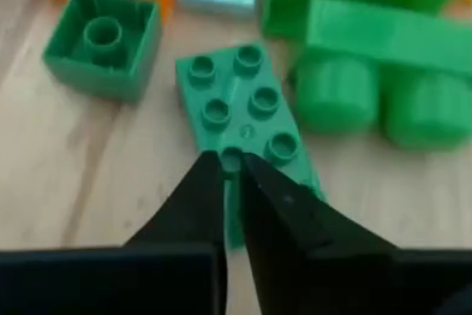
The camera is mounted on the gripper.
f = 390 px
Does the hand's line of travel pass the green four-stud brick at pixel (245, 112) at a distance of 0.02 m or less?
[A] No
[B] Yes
[B] Yes
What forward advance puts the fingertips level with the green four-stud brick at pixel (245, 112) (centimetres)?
2.1 cm
